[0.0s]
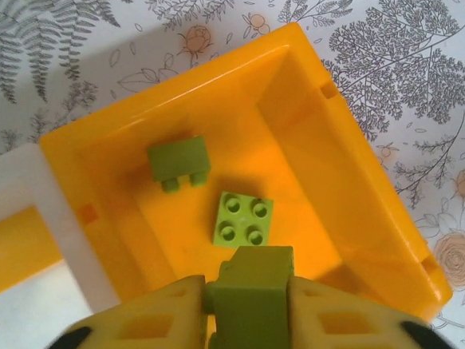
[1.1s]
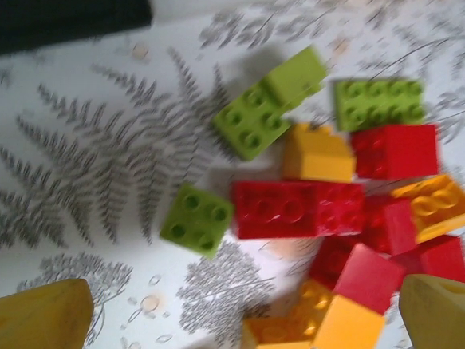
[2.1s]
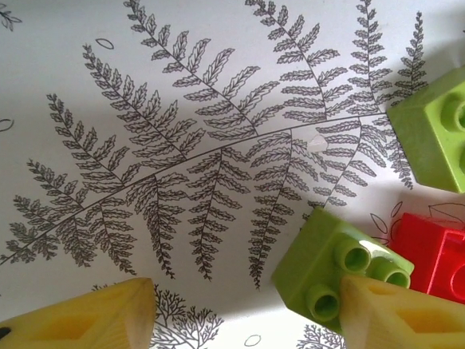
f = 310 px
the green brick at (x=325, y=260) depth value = 9.3 centimetres
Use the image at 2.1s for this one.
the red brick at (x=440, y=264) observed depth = 9.8 centimetres
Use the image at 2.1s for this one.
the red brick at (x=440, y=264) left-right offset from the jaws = right 6.2 centimetres
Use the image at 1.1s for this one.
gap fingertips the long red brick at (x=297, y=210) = 8.9 centimetres
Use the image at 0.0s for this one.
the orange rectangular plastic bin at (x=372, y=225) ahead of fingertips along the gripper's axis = 5.7 centimetres
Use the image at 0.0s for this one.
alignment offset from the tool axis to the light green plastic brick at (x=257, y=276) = right 0.3 centimetres and up 1.2 centimetres
